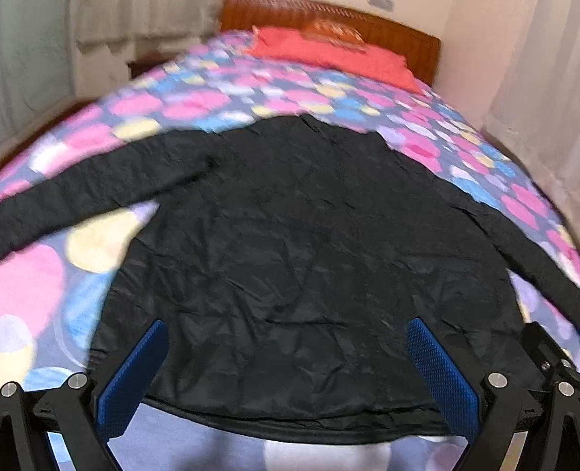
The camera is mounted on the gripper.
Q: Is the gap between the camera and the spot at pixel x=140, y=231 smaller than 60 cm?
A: yes
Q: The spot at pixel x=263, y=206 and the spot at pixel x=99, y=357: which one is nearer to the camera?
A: the spot at pixel x=99, y=357
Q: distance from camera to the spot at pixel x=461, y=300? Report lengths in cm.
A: 29.9 cm
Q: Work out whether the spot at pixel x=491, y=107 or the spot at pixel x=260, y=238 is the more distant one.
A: the spot at pixel x=491, y=107
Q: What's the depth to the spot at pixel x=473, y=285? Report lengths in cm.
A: 31.5 cm
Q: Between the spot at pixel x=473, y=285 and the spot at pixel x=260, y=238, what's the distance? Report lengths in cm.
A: 27.9 cm
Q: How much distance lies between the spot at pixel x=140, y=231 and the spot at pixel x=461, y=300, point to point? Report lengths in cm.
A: 37.8 cm
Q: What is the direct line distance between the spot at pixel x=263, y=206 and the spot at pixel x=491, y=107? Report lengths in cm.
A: 115.2 cm
